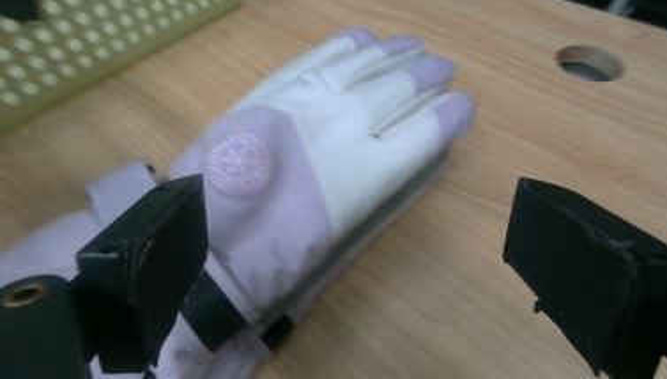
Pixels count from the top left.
### How far is point (232, 206) from point (598, 209) (cm)?
Just about 12.3 centimetres.

### For point (13, 239) and point (289, 137), how much farther from the camera is the first (cm)?
5.6 centimetres farther.

### How far off is point (30, 126) from whoever took this picture (cm)?
About 28.7 centimetres from the camera.

